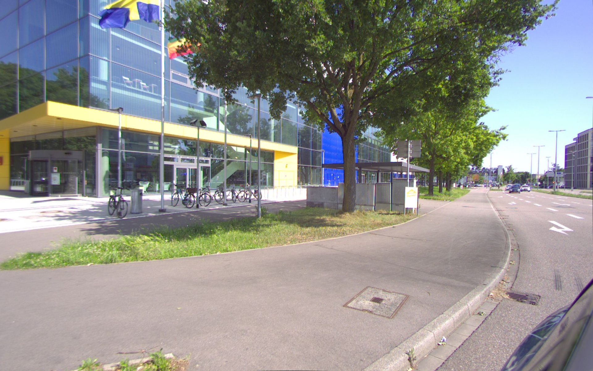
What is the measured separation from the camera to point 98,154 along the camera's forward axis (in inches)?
757

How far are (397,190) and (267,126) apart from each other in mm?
45881

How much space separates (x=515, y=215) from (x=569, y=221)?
9.70ft

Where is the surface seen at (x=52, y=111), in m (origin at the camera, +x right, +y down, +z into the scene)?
(-12.70, -3.59, 16.21)

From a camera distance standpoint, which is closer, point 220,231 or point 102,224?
point 220,231

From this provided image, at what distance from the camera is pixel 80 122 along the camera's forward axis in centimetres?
1834

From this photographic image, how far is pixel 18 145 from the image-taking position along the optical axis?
46.8 m

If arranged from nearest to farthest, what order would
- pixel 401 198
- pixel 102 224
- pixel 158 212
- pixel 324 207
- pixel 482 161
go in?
pixel 102 224 < pixel 158 212 < pixel 401 198 < pixel 324 207 < pixel 482 161

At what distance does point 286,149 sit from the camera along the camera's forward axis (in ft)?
120

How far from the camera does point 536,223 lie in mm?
12572

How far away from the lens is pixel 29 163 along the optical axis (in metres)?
21.1

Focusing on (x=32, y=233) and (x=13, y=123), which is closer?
(x=32, y=233)

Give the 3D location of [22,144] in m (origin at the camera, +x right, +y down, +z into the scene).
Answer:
(-41.58, -5.56, 47.12)

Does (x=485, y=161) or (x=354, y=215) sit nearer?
(x=354, y=215)

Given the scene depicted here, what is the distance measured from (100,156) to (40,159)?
4.98 metres

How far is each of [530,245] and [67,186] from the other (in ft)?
100

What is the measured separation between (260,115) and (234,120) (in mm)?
34478

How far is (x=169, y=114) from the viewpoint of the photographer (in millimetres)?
22430

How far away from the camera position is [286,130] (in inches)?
2301

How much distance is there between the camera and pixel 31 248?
6.71 m

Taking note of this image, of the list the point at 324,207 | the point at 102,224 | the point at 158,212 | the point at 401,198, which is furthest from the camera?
the point at 324,207

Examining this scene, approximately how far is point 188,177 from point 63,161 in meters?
8.51

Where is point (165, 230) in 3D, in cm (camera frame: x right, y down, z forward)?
(-338, 124, 818)
